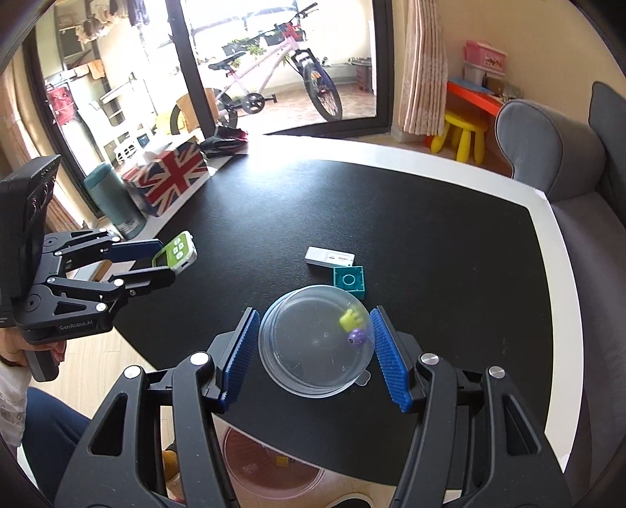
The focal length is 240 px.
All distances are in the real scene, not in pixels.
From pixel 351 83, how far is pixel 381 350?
2.873m

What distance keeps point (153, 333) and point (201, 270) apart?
0.113 meters

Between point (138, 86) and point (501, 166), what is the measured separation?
3551 millimetres

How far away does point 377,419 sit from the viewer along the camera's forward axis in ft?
0.575

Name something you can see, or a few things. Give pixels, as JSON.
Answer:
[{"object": "clear plastic capsule", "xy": [313, 345]}, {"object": "pinkish round bin", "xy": [270, 465]}]

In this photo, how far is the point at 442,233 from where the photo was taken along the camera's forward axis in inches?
11.79

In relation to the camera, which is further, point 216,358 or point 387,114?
point 387,114

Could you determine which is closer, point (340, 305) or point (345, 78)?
point (340, 305)

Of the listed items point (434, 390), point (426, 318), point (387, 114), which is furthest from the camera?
point (387, 114)

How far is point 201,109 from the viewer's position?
1.047m

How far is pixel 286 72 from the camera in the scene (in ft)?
4.454

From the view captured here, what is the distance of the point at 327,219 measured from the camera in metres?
0.340

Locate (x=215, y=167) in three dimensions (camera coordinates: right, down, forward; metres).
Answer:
(-0.220, -0.194, 0.489)

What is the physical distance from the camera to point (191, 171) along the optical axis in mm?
443

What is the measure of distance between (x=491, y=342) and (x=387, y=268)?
0.509 feet

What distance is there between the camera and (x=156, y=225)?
15.33 inches

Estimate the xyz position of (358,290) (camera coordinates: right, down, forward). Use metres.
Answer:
(0.046, 0.037, 0.237)

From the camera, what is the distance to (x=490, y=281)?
0.797 ft
